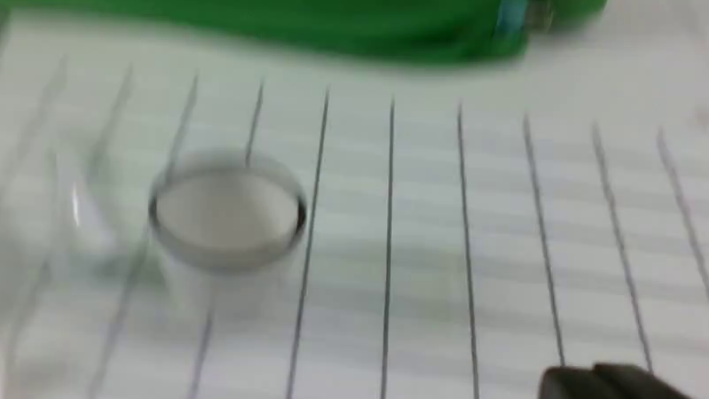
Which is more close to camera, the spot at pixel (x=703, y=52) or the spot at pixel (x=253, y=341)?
the spot at pixel (x=253, y=341)

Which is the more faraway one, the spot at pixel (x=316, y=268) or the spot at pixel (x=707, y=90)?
the spot at pixel (x=707, y=90)

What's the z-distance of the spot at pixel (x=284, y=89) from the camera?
around 522 mm

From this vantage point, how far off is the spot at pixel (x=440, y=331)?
around 421 mm

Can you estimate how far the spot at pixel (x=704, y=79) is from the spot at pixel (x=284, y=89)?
around 303 mm

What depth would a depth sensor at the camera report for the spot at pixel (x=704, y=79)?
around 596 mm

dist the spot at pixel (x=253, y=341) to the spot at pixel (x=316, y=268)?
around 57 mm

